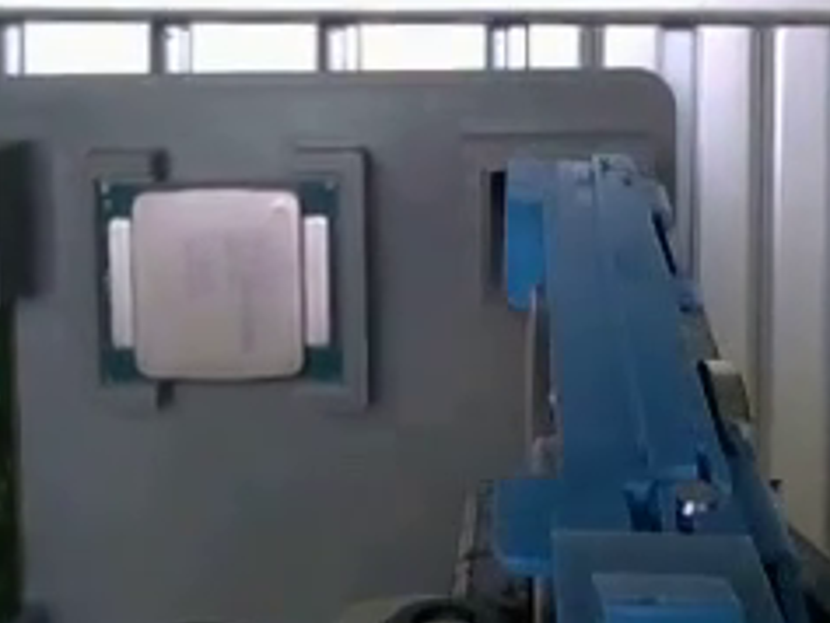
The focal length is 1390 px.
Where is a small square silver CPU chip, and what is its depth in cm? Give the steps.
Location: (215, 253)
Edges: (215, 190), (215, 379)
Apparent size = 379 - 190 = 189 px
True size: about 4.2 cm
Distance = focal length * true size / apparent size = 1390 * 4.2 / 189 = 30.9 cm
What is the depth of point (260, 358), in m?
0.312
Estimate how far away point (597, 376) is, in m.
0.164
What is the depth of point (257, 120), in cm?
32.6
